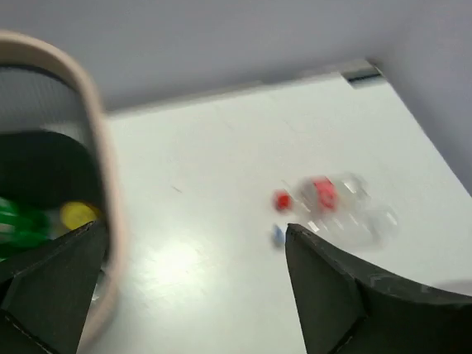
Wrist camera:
(1) how far do I still have to push forward to be even with the bin at (28,140)
Give it in metres. No need to be exact.
Solution: 0.18 m
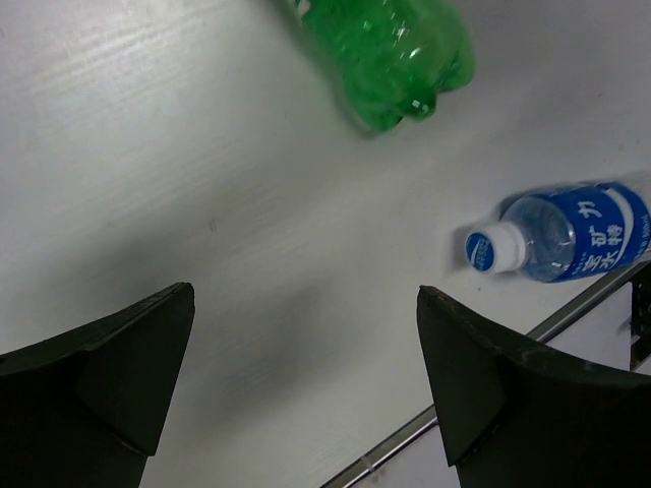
(2) how far do I still have to push forward to be even with the blue label at (608,218)
Give it in metres. No need to be exact.
Solution: 0.09 m
